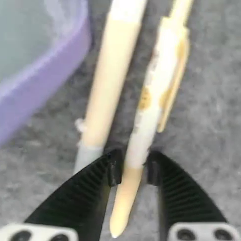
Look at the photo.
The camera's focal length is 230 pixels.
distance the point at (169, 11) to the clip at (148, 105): 4.0 centimetres
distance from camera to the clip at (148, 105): 10.4 centimetres
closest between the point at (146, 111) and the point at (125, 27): the point at (125, 27)
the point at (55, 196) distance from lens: 9.4 centimetres
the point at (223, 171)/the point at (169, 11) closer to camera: the point at (169, 11)
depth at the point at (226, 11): 8.7 centimetres
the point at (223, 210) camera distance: 14.6 centimetres
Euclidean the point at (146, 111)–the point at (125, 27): 3.8 centimetres
